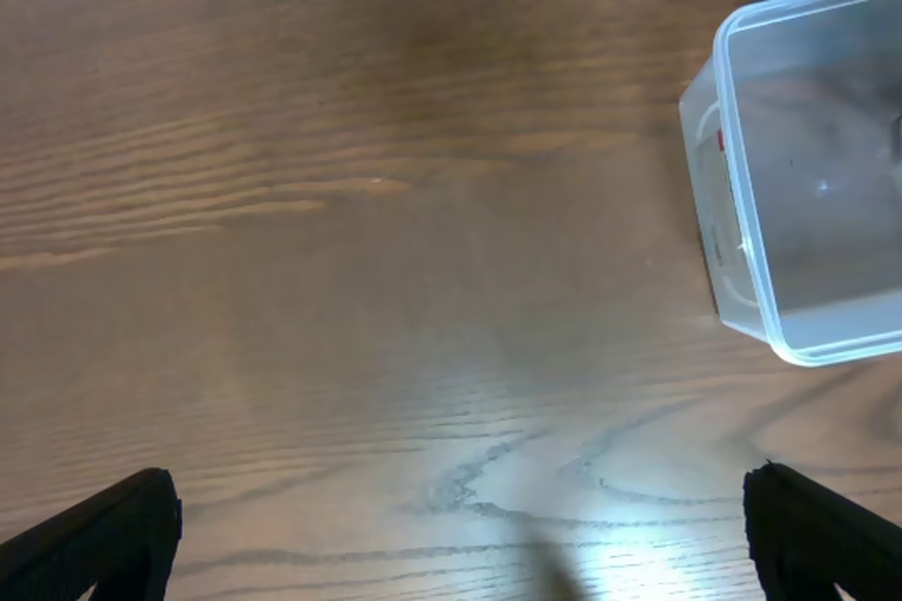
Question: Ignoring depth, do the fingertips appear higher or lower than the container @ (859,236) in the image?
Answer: lower

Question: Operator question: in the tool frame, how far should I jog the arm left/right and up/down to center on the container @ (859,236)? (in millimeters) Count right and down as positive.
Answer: [255, 48]

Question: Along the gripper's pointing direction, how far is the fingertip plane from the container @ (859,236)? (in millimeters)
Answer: 276

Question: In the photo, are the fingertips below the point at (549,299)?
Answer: yes

